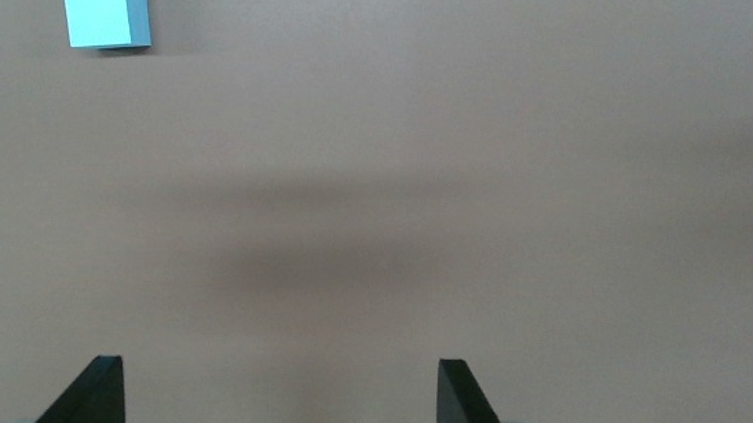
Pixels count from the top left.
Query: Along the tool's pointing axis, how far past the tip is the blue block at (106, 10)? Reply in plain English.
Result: That'd be 351 millimetres.
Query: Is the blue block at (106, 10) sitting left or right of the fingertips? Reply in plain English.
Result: Left, that's it.
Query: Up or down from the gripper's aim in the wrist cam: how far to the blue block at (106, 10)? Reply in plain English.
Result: A correction of 179 millimetres up.
